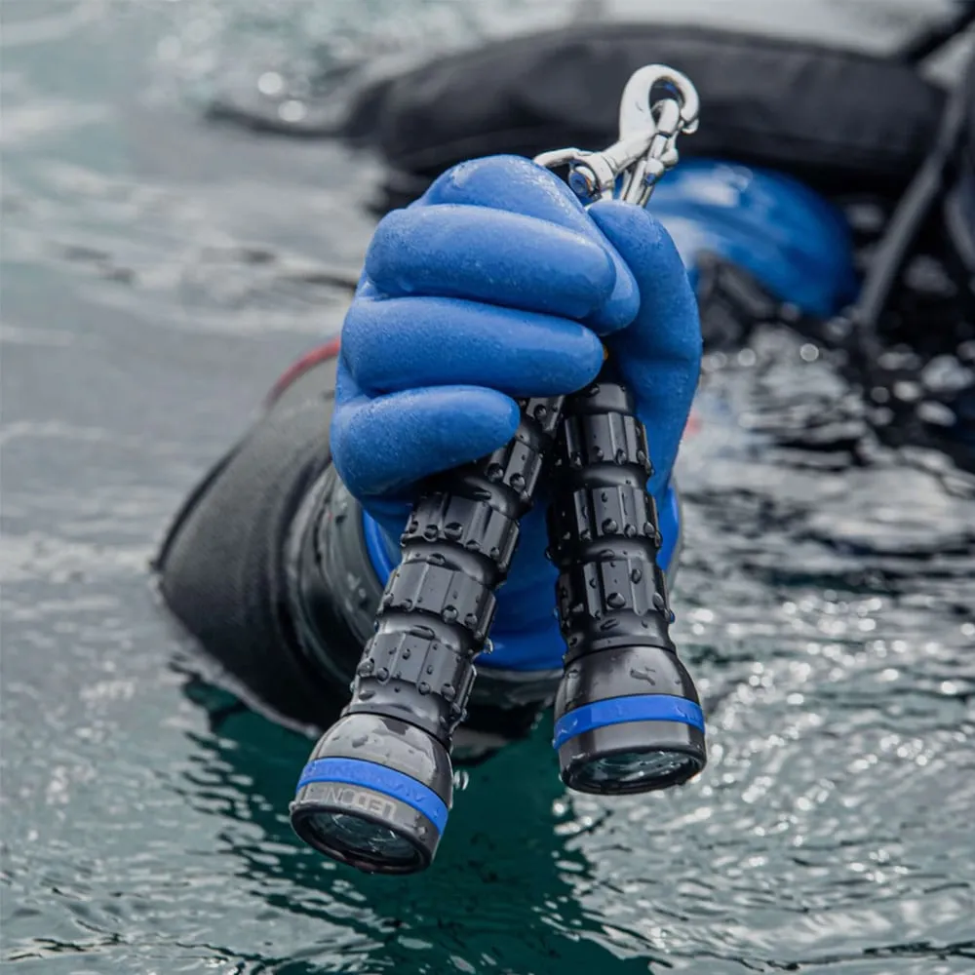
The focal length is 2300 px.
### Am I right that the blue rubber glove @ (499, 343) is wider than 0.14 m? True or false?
false

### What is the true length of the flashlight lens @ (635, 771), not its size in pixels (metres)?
around 0.033 m

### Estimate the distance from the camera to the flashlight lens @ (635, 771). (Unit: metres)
around 0.615 m

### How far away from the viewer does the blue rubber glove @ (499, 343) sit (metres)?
around 0.633 m

